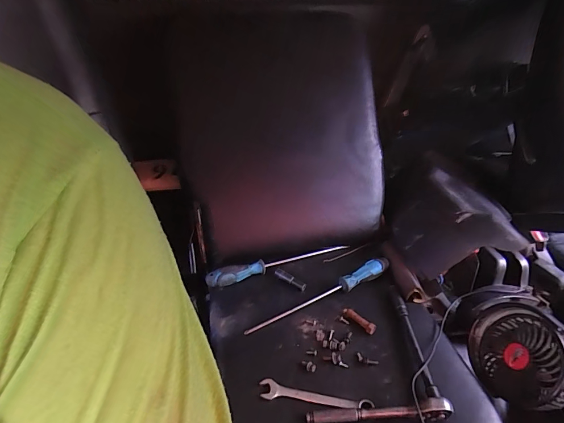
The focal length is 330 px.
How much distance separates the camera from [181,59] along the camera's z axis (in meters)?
0.849

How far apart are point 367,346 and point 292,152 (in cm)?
39.6

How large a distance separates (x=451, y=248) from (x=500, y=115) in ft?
2.122

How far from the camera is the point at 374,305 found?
0.594m

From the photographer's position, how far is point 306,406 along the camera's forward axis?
18.62 inches

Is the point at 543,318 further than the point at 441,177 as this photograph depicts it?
No

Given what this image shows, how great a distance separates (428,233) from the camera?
626 millimetres

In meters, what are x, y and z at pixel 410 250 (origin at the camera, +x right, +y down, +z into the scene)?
(0.244, 0.074, 0.638)

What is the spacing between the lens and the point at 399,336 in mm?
545

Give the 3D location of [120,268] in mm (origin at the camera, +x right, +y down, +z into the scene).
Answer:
(-69, 24, 143)

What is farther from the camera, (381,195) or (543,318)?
(381,195)

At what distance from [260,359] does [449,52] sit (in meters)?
0.868

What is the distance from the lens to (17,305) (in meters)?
0.119

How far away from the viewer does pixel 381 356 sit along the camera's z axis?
528 mm

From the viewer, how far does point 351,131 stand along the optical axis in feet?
2.210

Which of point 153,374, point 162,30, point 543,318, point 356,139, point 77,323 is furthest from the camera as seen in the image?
point 162,30

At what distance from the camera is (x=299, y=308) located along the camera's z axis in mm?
589

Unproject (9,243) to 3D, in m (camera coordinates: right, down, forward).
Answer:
(-0.094, 0.011, 0.115)

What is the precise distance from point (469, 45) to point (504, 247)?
1.993ft

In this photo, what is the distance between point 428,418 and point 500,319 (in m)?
0.226

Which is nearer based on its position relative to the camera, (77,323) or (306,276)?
(77,323)

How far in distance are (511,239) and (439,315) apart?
201mm

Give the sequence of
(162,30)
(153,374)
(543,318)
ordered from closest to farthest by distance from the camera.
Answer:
(153,374), (543,318), (162,30)
